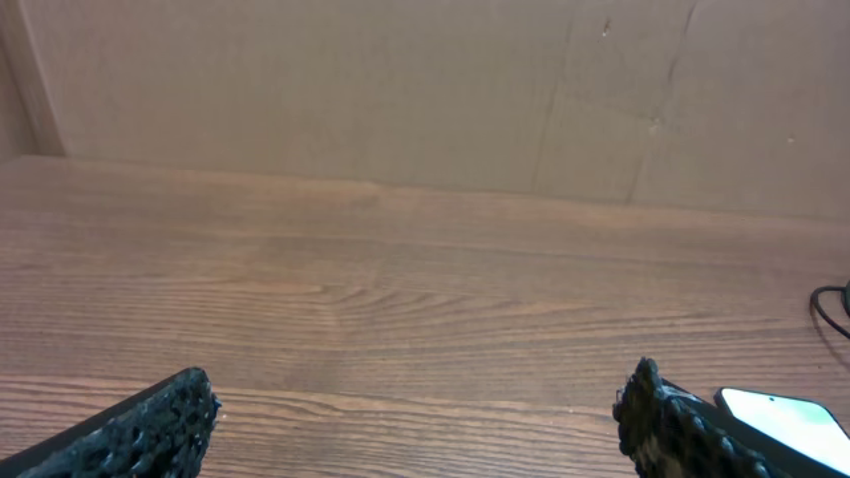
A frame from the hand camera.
the phone at (784, 414) horizontal side vs hand ... right
